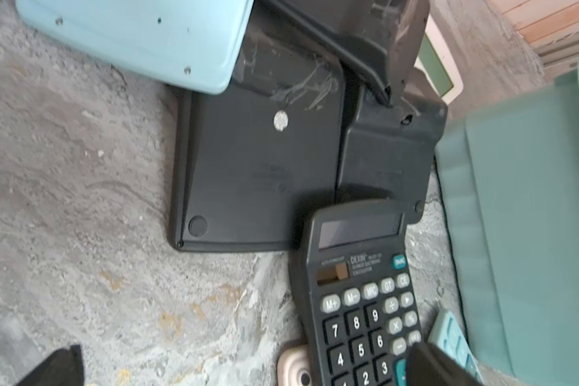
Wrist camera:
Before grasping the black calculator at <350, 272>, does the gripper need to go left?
nope

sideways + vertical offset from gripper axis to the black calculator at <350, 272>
right: 3.0 in / down: 3.5 in

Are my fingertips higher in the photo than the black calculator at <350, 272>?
nope

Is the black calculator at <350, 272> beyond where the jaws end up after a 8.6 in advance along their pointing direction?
nope

